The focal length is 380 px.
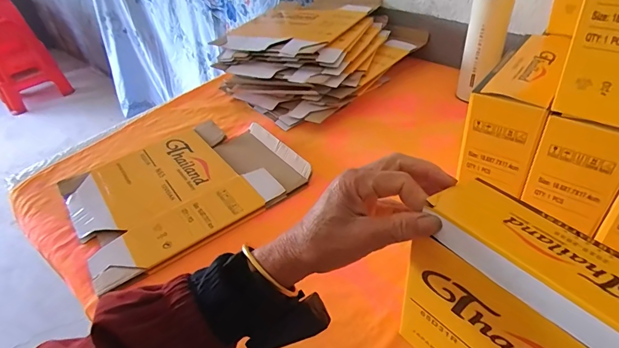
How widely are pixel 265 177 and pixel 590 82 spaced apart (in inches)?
16.74

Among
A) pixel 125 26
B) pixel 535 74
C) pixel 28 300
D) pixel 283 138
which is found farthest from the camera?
pixel 125 26

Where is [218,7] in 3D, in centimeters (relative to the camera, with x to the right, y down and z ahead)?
(-33.1, -61.2, 140.2)

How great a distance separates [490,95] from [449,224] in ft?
0.73

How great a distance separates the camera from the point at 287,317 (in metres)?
0.32

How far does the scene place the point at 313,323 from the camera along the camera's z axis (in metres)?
0.32

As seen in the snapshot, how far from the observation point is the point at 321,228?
0.28 meters

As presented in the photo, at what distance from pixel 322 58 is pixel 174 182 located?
348 millimetres

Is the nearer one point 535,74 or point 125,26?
point 535,74

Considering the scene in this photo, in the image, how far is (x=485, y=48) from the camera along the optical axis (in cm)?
66.9

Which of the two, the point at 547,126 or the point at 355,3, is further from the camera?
the point at 355,3

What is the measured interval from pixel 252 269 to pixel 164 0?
5.704 feet

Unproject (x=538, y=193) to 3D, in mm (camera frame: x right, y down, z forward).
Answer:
(267, 23, 446)

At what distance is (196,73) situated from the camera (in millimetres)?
1845

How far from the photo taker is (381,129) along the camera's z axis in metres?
0.67

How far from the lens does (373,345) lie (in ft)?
1.33

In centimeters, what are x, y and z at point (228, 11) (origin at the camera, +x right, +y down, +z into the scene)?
(-29.2, -58.7, 138.0)

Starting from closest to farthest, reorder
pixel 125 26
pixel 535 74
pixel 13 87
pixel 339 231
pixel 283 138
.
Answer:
pixel 339 231
pixel 535 74
pixel 283 138
pixel 125 26
pixel 13 87

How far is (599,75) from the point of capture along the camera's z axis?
34.6cm

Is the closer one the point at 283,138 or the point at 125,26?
the point at 283,138

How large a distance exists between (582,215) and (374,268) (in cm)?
23.8

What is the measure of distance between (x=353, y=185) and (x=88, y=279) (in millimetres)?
402

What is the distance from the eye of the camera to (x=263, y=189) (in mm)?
601
